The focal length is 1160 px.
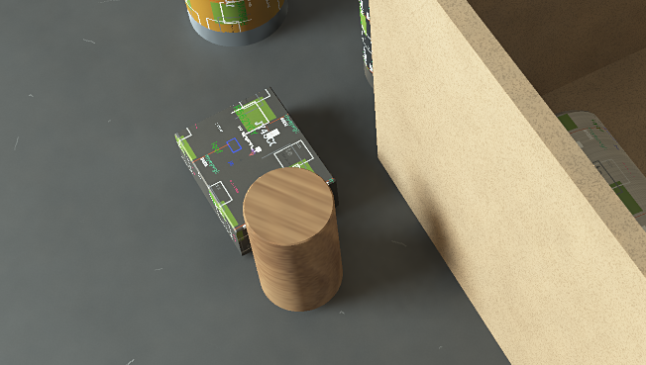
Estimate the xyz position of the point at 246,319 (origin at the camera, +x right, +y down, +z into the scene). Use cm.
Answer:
(-4.5, 8.1, 68.1)

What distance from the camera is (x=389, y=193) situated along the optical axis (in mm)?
720

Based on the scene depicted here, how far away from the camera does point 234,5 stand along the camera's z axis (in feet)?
2.477

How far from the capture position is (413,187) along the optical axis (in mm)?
686

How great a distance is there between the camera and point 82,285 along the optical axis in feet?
2.299

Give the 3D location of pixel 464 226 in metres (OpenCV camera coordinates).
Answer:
(0.076, 0.023, 0.624)

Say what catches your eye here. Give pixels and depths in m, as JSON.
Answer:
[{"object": "cylinder", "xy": [294, 237], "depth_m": 0.614}, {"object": "box", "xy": [246, 155], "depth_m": 0.706}]

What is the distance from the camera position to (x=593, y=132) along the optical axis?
0.647 meters

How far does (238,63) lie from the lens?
0.783 metres

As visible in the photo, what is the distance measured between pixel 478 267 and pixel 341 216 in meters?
0.112

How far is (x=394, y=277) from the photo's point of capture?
688mm

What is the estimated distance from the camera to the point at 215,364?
2.188ft

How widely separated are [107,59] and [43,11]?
69mm

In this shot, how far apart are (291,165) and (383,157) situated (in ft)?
0.199
